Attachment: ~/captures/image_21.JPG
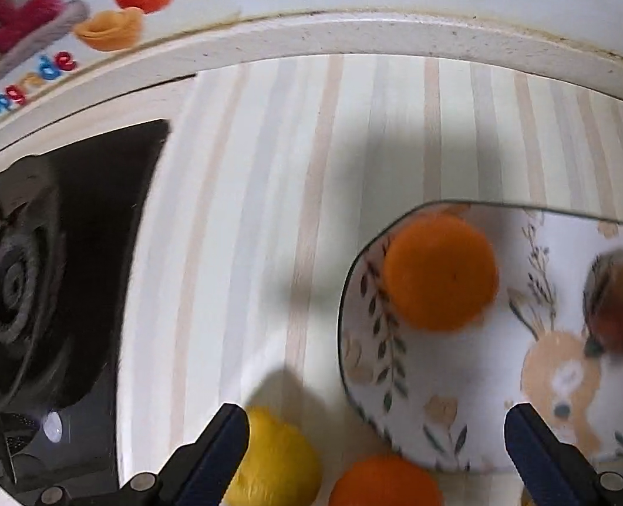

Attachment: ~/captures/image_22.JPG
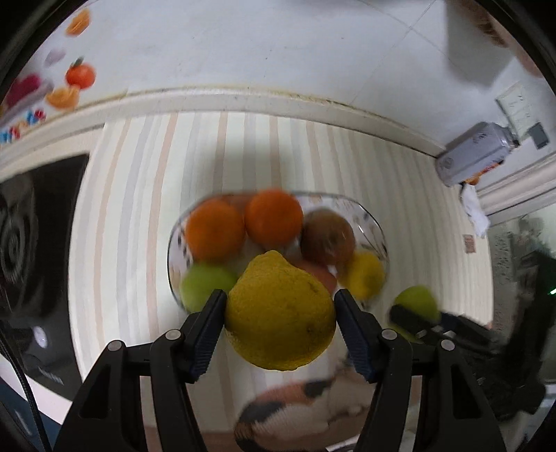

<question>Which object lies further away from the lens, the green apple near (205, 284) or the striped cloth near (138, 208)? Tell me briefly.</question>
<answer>the striped cloth</answer>
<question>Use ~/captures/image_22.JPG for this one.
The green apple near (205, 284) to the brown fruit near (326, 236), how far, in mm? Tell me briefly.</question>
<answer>Around 128 mm.</answer>
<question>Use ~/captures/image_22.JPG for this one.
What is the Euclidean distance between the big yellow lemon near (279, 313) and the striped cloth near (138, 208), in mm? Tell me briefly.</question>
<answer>Estimated: 242 mm.</answer>
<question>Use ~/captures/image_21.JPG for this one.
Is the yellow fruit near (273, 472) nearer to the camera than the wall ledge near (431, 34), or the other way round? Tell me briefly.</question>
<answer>The yellow fruit is nearer the lens.</answer>
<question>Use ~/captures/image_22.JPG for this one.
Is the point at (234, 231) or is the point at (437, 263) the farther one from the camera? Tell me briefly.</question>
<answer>My answer is the point at (437, 263).</answer>
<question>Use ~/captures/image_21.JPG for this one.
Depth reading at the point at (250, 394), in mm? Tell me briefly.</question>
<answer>Maybe 219 mm.</answer>
